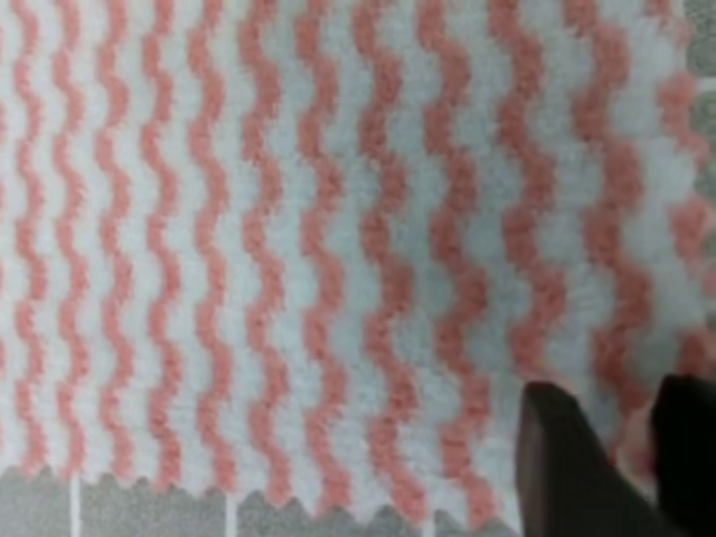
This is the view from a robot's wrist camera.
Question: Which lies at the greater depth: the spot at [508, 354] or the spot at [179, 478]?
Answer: the spot at [179, 478]

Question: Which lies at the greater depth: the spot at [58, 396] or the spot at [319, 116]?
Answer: the spot at [58, 396]

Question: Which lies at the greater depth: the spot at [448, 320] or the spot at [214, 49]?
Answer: the spot at [214, 49]

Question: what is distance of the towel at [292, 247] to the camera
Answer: 6.0 inches

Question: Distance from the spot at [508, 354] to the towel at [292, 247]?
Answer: 2.1 inches

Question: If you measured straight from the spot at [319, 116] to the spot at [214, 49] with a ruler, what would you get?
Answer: 1.3 inches

